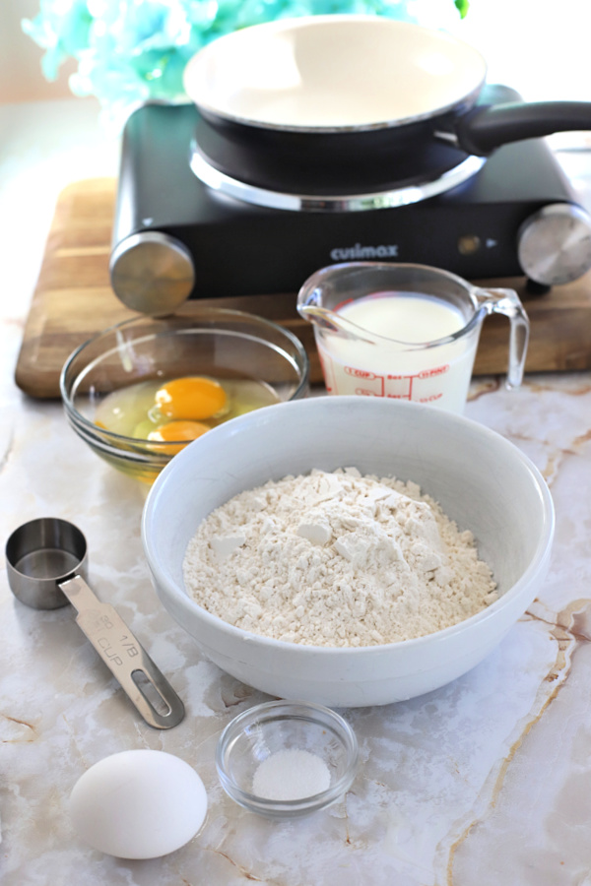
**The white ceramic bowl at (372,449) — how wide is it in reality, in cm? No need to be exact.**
19 cm.

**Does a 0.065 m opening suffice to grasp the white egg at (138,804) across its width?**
Yes.

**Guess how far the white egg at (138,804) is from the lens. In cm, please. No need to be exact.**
53 cm.

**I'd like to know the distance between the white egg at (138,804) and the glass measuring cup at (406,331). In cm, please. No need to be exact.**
31 cm.

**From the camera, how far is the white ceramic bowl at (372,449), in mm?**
672 mm.

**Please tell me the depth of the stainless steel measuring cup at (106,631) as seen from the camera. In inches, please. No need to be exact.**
25 in.

